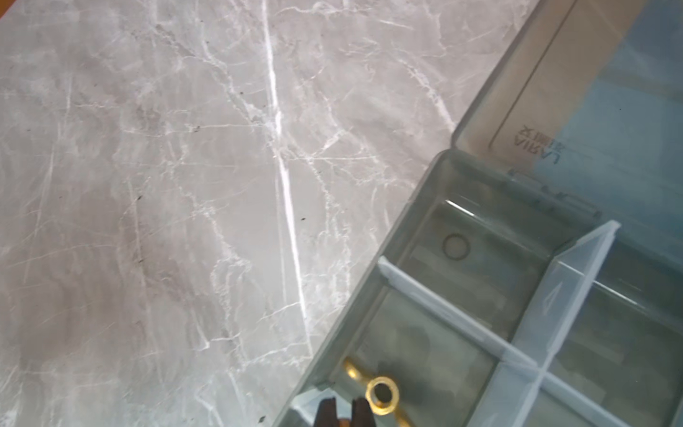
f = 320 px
Taking depth into account, the spot at pixel (595, 107) and the spot at pixel (308, 409) are 9 inches apart.
The distance between the camera and the spot at pixel (678, 119) comes out to 7 inches.
The distance of the spot at pixel (428, 408) from the spot at pixel (14, 340) is about 12 inches.
The vector from the spot at pixel (244, 89) to the spot at pixel (576, 77) has a length of 9 inches.
Looking through the camera, the spot at pixel (14, 340) is about 9 inches away.
Of the spot at pixel (308, 409) and the spot at pixel (428, 408), the shallower in depth is the spot at pixel (308, 409).
